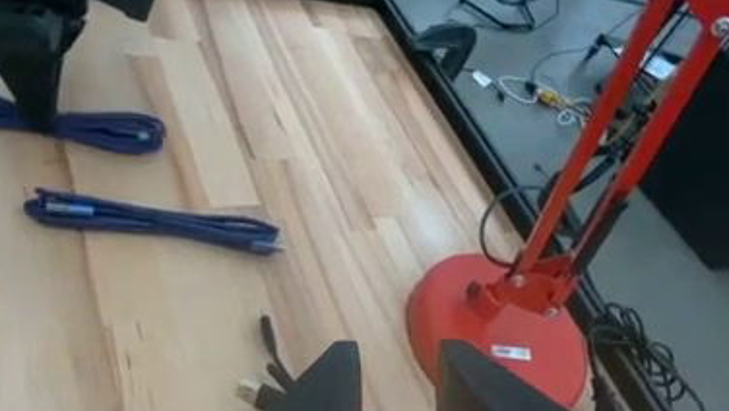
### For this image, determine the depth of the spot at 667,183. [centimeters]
The spot at 667,183 lies at roughly 249.6 centimeters from the camera.

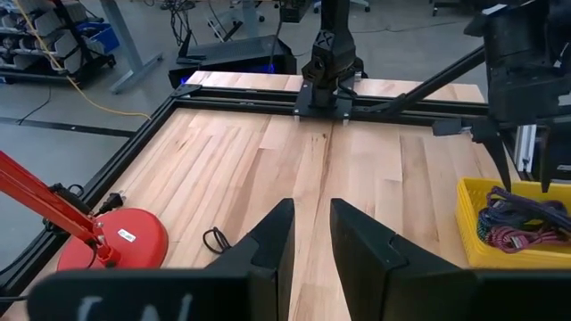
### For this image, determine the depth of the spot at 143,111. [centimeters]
The spot at 143,111 lies at roughly 232.7 centimeters from the camera.

